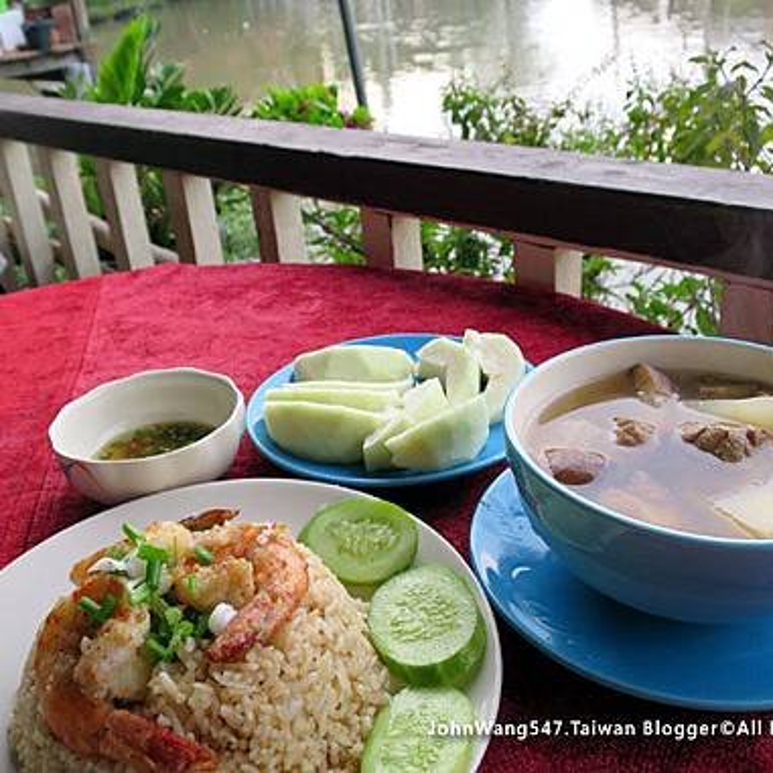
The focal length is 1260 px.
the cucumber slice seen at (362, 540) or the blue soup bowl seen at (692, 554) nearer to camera The blue soup bowl.
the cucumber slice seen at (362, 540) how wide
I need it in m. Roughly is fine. Around 0.05m.
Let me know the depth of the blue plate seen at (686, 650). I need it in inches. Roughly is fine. Around 19in.
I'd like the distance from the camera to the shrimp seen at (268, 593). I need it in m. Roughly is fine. Around 0.49m.
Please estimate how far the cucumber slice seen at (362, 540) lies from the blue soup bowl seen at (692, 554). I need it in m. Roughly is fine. Around 0.16m.
